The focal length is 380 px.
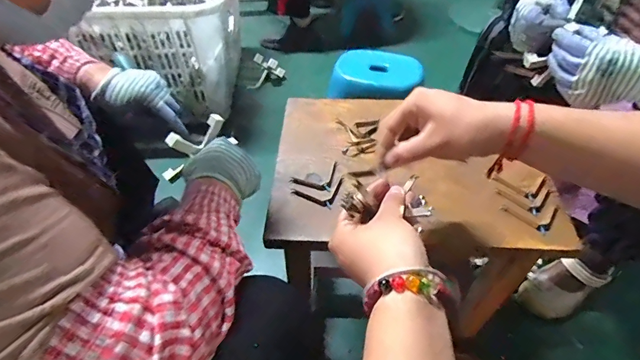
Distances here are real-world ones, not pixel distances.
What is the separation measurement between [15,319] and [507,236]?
48.6cm

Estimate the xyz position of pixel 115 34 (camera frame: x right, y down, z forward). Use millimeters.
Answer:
(-523, -372, 977)

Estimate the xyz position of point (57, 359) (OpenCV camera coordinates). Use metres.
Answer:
(-0.150, 0.102, 0.218)

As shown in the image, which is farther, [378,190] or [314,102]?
[314,102]

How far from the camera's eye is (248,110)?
4.508 ft

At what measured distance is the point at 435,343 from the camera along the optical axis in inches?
10.14

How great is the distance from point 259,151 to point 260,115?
140 millimetres

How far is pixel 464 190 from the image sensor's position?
1.750 feet

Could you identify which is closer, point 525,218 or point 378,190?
point 378,190

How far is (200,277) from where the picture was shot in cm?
31.4

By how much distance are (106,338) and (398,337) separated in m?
0.184

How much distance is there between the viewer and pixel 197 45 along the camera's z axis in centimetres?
101.8

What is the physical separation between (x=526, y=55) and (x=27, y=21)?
0.605m

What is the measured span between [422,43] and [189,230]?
1.585 m

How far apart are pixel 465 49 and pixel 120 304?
1.729m

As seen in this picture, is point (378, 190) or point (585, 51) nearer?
point (378, 190)

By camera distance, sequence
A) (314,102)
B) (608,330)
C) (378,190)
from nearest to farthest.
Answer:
(378,190) < (314,102) < (608,330)

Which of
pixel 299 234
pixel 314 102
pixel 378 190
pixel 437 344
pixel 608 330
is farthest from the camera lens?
pixel 608 330

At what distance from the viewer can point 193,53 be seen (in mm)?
1031

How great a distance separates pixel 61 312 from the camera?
0.729 feet

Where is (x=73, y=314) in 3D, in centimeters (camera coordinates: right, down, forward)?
(-14.6, 7.9, 22.6)

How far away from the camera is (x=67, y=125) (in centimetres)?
44.8

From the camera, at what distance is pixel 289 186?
52.3 centimetres
